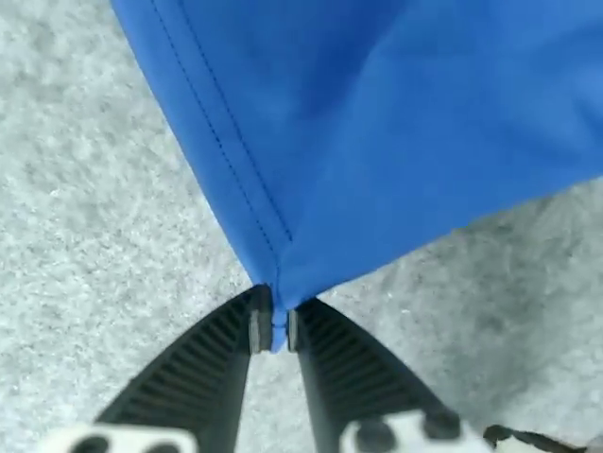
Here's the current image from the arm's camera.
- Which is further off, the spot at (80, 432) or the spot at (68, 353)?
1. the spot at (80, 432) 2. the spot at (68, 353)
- 2
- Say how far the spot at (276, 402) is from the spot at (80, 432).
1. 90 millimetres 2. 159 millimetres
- 2
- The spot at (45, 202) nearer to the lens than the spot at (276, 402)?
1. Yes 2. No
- 1
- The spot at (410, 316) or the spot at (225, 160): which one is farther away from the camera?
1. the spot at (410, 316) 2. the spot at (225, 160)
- 1
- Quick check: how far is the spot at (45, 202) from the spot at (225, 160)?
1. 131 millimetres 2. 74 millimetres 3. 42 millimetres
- 2
